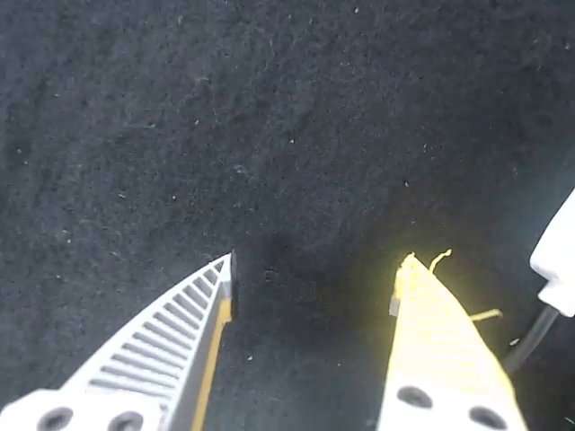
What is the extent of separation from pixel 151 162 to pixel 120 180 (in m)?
0.01

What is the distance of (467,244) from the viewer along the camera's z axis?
14.1 centimetres

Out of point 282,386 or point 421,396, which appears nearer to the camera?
point 421,396

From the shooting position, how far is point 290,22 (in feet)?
0.44

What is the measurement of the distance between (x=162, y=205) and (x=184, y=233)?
12 mm

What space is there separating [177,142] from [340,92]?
56 mm

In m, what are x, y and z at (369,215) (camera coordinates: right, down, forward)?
(0.031, 0.002, 0.139)

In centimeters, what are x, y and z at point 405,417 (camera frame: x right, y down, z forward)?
(2.2, 3.6, 7.1)

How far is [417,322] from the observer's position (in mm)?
97

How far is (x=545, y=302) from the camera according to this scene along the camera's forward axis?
0.470 feet

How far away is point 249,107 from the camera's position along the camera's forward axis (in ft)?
0.44

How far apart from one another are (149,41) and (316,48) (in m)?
0.05

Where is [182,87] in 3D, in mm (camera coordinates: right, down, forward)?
(-31, -40, 134)

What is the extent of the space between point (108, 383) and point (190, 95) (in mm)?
91

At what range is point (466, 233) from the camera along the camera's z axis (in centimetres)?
14.1

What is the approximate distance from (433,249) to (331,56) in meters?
0.07

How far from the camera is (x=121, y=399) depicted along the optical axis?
0.233 feet

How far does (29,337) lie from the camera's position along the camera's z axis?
138 mm

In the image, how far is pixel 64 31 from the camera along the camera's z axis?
0.13 meters
